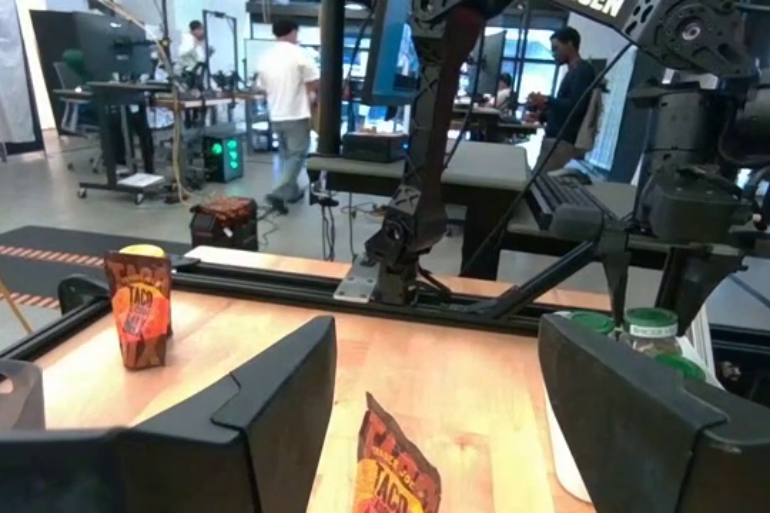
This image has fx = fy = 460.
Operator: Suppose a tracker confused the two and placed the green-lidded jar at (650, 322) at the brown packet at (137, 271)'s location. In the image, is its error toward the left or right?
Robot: left
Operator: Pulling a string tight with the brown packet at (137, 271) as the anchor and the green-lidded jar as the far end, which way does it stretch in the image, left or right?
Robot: right
